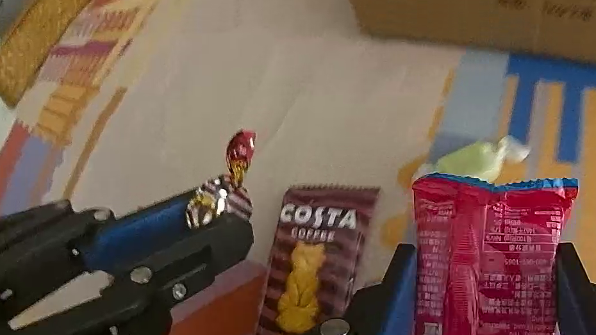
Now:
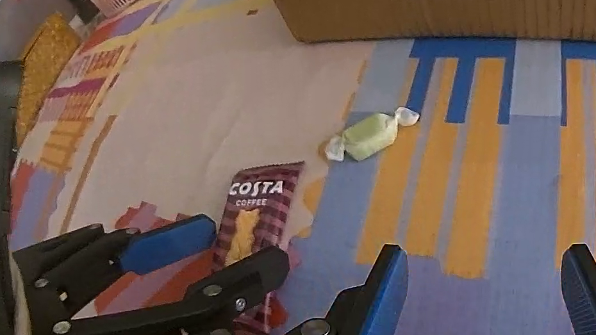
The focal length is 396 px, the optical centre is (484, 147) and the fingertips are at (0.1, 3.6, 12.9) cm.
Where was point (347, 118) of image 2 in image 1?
[433, 139]
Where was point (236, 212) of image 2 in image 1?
[291, 244]
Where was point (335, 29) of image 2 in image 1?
[416, 26]
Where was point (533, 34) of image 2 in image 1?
out of view
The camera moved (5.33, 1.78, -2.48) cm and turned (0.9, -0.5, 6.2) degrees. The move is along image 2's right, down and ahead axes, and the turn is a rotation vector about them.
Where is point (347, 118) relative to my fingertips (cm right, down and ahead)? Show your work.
Match in image 1: (433, 139)
Lens distortion: too large to triangulate
Depth by eye ≈ 20.7 cm
Right of the camera ≈ -7.5 cm
Down from the camera ≈ -1.6 cm
From the fingertips = (right, down, depth) − fingertips = (-7.5, -1.6, 20.7) − (0.1, 3.6, 12.9) = (-7.6, -5.2, 7.8) cm
Between the fingers? no
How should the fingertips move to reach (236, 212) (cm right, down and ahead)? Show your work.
Match in image 1: (291, 244)
Lens distortion: too large to triangulate
Depth by eye ≈ 17.4 cm
Right of the camera ≈ -12.9 cm
Down from the camera ≈ 3.4 cm
From the fingertips = (right, down, depth) − fingertips = (-12.9, 3.4, 17.4) − (0.1, 3.6, 12.9) = (-13.0, -0.2, 4.5) cm
Between the fingers? no
